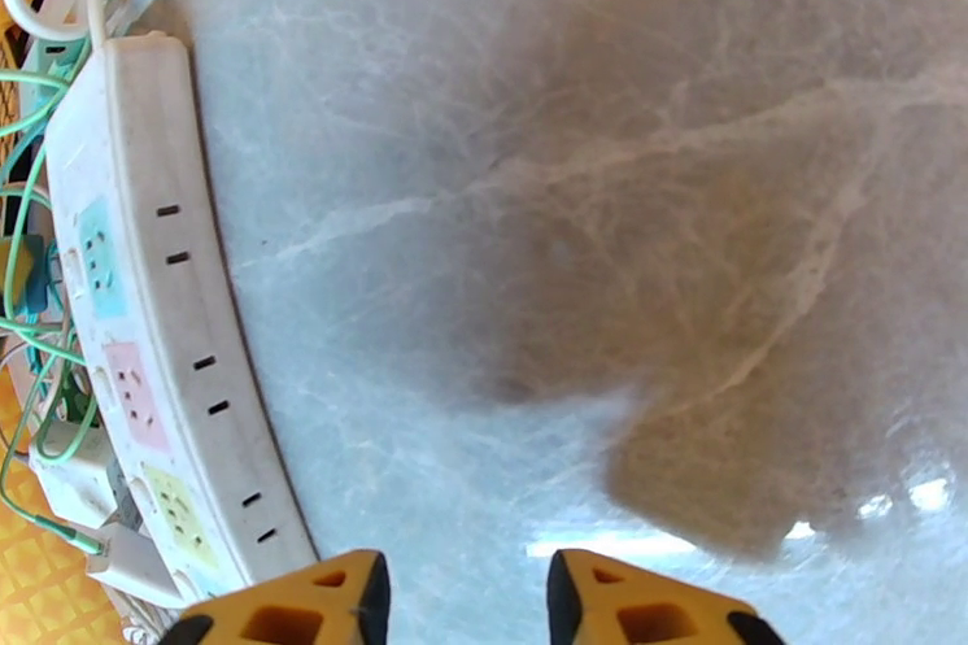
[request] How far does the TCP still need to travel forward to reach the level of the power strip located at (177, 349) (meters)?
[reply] 0.049 meters
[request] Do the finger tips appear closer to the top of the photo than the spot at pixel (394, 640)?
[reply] yes
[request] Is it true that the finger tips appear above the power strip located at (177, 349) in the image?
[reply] no
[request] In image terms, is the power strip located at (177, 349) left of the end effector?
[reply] yes
